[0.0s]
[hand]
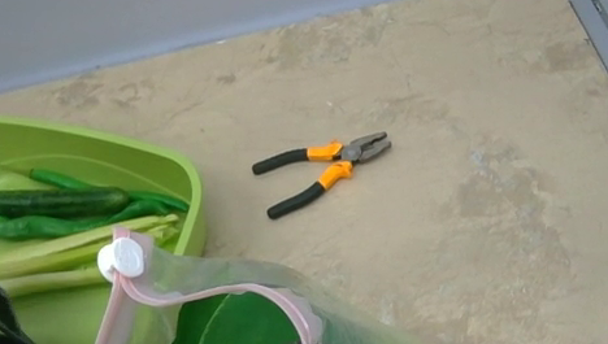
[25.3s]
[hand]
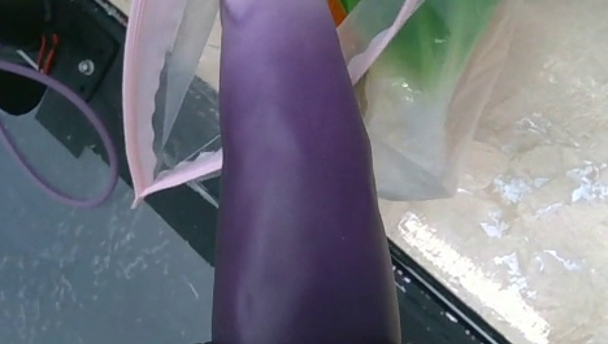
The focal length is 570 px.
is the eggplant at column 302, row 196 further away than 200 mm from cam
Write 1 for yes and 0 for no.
0
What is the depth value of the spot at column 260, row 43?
approximately 149 mm
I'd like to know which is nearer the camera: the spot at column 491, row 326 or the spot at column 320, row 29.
the spot at column 320, row 29
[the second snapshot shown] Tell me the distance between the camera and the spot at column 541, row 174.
approximately 387 mm
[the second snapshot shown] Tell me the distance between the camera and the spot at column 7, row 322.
approximately 607 mm
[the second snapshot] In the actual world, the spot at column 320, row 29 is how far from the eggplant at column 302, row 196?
approximately 47 mm
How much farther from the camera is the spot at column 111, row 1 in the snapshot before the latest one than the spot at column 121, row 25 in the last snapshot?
179 mm
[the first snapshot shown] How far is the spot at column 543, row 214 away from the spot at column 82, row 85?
approximately 572 mm
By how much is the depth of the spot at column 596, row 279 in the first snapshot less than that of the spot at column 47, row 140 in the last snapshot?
101 mm
